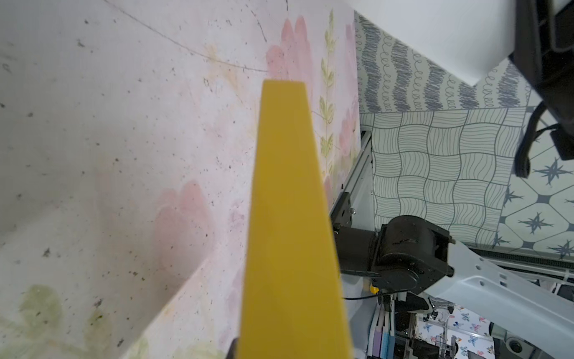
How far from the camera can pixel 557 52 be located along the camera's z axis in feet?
0.519

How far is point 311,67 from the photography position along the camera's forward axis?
35.3 cm

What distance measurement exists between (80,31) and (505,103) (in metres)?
0.639

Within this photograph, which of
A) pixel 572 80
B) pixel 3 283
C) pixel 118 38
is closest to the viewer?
pixel 3 283

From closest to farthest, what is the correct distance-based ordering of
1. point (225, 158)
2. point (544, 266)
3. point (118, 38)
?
1. point (118, 38)
2. point (225, 158)
3. point (544, 266)

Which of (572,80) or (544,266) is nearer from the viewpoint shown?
(572,80)

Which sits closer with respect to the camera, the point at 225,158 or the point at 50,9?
the point at 50,9

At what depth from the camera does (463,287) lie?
0.355 m

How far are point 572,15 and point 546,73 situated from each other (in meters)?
0.025

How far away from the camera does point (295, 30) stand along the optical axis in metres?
0.310

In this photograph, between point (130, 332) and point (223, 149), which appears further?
point (223, 149)

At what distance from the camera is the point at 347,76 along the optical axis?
1.593 feet

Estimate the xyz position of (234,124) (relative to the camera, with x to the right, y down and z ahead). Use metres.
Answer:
(-0.043, -0.041, 0.226)

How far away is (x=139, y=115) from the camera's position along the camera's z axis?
5.90 inches

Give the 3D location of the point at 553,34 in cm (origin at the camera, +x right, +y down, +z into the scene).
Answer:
(12.9, -6.5, 15.3)

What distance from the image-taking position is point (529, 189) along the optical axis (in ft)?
1.959

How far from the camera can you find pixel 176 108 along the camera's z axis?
0.172 metres

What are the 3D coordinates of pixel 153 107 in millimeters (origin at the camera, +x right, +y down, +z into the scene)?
(-77, -39, 158)

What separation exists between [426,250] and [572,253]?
49.7 centimetres

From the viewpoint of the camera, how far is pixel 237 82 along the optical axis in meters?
0.226

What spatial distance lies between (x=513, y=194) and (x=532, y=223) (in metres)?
0.077

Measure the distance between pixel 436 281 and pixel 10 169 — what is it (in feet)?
1.318

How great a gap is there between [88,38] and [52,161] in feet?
0.183
